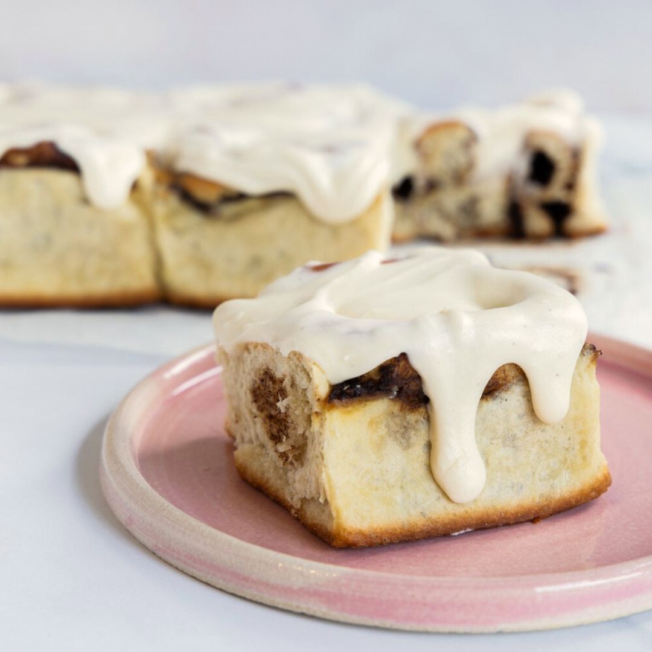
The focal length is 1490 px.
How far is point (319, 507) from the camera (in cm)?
33.6
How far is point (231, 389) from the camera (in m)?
0.377
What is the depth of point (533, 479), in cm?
34.6
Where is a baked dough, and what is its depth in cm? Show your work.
Position in the image: (392, 447)
Endpoints: (229, 431), (607, 470)
Size in pixels = √((607 - 229)² + (470 - 431)²) = 380 px
Actual size ≈ 8.7 cm
Depth = focal length × actual size / size in pixels = 1490 × 8.7 / 380 = 34.1 cm
